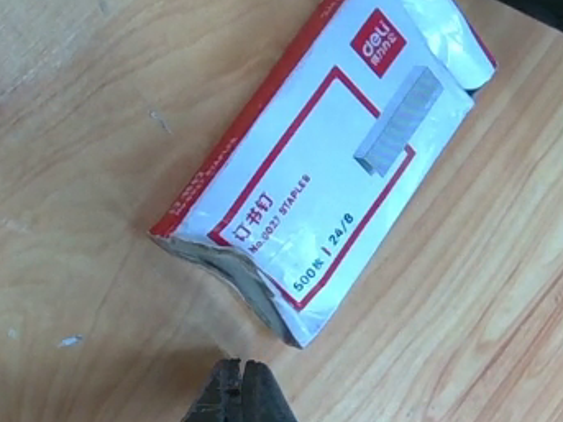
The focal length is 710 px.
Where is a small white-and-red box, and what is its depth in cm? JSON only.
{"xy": [288, 206], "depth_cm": 14.0}
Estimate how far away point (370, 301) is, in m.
0.167
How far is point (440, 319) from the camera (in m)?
0.178
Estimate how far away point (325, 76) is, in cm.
13.9
